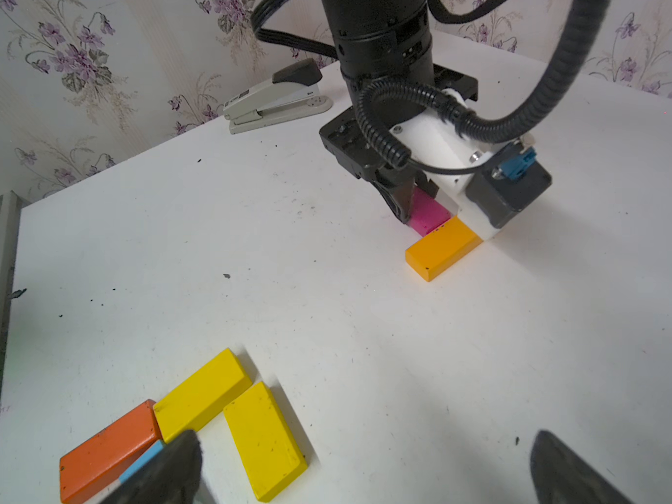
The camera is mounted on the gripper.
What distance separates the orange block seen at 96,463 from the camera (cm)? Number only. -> 21.1
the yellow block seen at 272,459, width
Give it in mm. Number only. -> 32
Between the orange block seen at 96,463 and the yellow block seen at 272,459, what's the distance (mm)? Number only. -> 119
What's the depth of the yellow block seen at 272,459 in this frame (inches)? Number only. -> 7.7
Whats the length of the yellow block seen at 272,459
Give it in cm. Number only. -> 6.0
